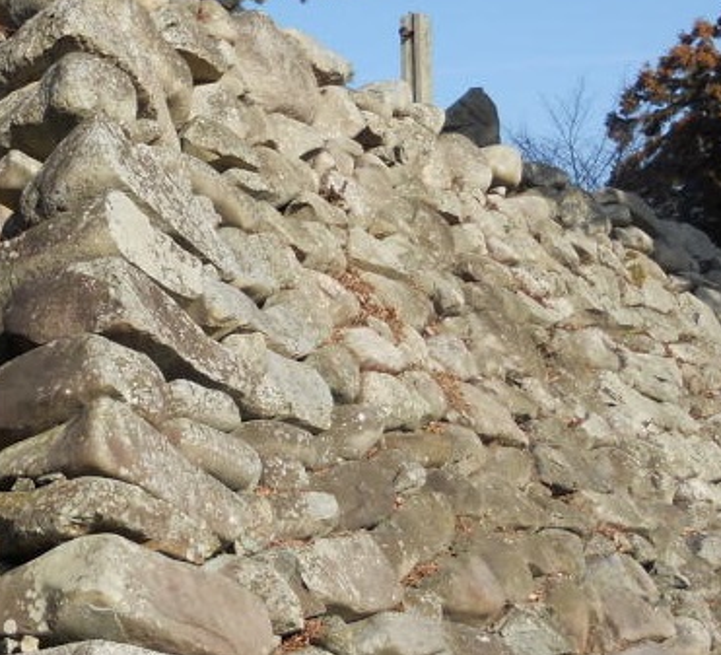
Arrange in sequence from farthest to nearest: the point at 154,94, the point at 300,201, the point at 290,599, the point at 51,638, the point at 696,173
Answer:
the point at 696,173, the point at 300,201, the point at 154,94, the point at 290,599, the point at 51,638

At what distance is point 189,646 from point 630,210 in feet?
32.4

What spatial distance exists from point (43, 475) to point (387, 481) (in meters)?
2.36

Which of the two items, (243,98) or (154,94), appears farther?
(243,98)

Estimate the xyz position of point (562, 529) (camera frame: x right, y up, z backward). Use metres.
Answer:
(1.20, -1.21, -8.12)

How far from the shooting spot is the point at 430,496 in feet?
23.9

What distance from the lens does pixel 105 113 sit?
271 inches

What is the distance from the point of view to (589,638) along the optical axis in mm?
7511

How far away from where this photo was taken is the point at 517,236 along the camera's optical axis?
1154 cm

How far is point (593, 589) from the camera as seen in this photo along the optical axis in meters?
7.80

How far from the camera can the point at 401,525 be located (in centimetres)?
696

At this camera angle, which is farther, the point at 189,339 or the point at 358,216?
the point at 358,216

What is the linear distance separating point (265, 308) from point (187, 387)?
1.60 m

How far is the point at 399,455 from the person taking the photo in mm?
7460

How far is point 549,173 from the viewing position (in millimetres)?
13371

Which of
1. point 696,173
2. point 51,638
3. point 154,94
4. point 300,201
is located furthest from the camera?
point 696,173

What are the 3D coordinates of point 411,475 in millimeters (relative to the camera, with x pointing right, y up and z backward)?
(271, -796, -7274)

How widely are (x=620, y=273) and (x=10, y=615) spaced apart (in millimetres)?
8868

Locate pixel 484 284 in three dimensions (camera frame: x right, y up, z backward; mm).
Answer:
(930, 317, -10328)

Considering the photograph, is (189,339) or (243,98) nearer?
(189,339)

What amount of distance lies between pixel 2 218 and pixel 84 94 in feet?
2.48

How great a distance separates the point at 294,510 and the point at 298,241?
2.65 m

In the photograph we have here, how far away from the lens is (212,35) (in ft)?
32.6
